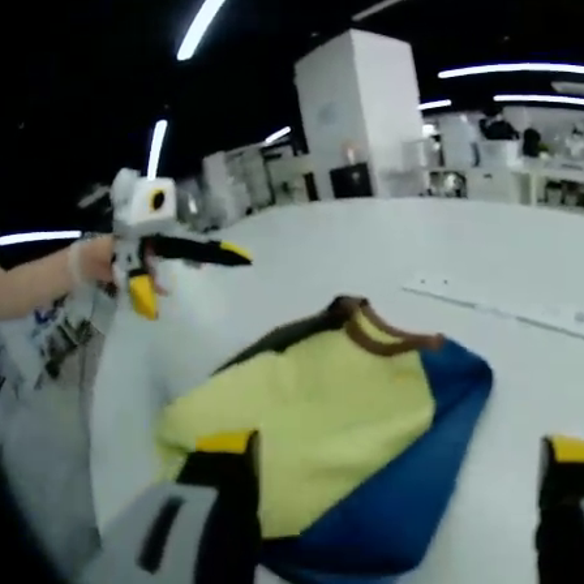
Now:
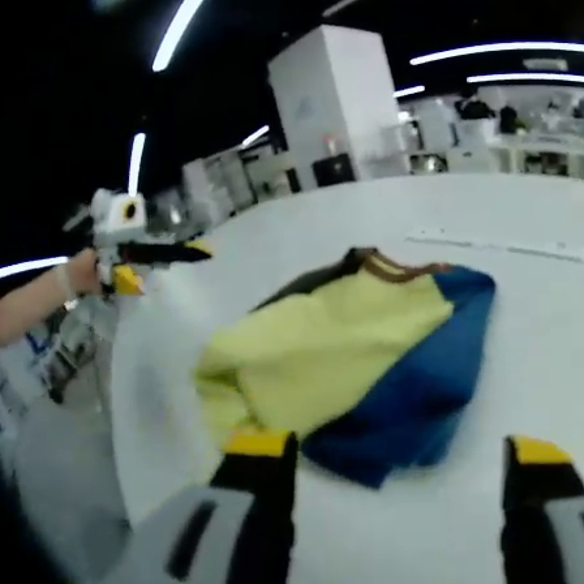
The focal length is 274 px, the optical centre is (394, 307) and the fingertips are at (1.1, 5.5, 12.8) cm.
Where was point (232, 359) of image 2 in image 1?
[187, 436]
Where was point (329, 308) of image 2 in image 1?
[299, 379]
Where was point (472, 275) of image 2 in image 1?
[466, 361]
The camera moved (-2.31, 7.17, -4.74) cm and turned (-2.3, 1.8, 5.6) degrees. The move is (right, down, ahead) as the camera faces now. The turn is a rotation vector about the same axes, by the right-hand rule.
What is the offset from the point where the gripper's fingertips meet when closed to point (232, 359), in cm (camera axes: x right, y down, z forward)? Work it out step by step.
Match in image 1: (187, 436)
Lens distortion: too large to triangulate
Depth ≈ 20.4 cm
Right of the camera ≈ -14.0 cm
Down from the camera ≈ 4.5 cm
From the fingertips = (right, down, depth) − fingertips = (-14.0, 4.5, 20.4) − (1.1, 5.5, 12.8) = (-15.1, -1.0, 7.6) cm
Between the fingers? no
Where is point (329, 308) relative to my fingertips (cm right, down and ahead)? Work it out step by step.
Match in image 1: (299, 379)
Lens distortion: small
With the camera's turn undone = (299, 379) rotated by (2.3, -1.8, -5.6) degrees = (297, 377)
Shift in y = 377 − 308 = 69 px
Pixels from centre = 377 − 307 = 70 px
Depth = (focal length × move down − pixels from centre × move ahead) ÷ shift = (274 × 7.17 − 70 × (-4.74)) ÷ 69 = (1964.58 − (-331.8)) ÷ 69 = 2296.38 ÷ 69 = 33.3 cm
Right of the camera ≈ -8.1 cm
Down from the camera ≈ 0.1 cm
From the fingertips = (right, down, depth) − fingertips = (-8.1, 0.1, 33.3) − (1.1, 5.5, 12.8) = (-9.2, -5.4, 20.5) cm
Between the fingers? no
